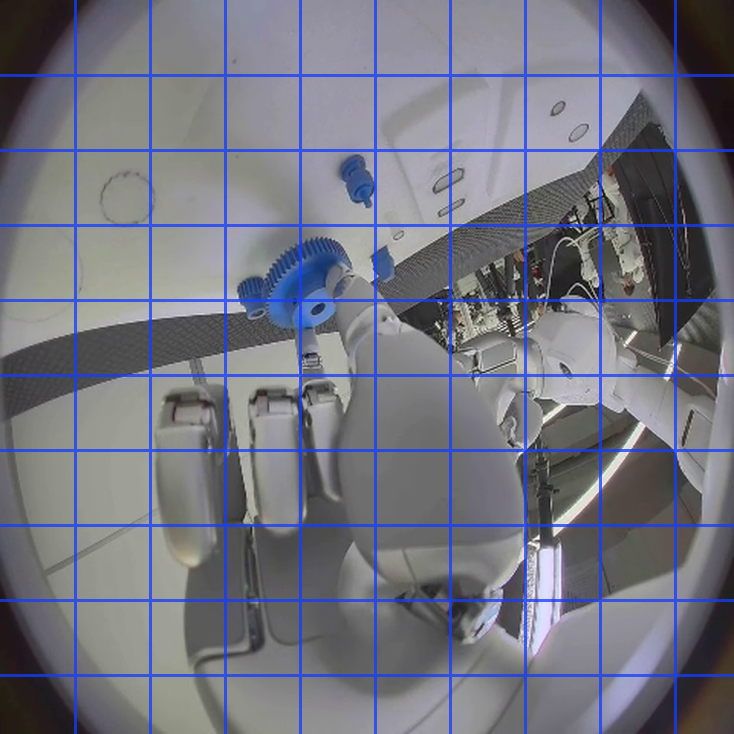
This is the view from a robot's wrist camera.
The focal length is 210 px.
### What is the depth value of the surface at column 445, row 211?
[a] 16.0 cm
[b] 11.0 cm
[a]

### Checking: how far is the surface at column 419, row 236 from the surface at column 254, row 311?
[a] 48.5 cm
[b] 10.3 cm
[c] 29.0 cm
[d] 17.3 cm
[d]

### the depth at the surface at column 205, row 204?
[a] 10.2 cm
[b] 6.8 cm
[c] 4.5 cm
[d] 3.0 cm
[b]

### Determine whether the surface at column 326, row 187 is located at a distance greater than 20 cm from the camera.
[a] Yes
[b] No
[b]

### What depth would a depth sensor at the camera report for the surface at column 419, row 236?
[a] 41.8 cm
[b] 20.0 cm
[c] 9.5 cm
[b]

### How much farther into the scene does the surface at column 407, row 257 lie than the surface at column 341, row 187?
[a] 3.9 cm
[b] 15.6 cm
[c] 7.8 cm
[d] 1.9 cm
[b]

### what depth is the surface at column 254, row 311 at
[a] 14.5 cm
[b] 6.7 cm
[a]

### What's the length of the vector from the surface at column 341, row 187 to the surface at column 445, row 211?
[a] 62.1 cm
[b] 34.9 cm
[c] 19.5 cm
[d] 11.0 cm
[d]

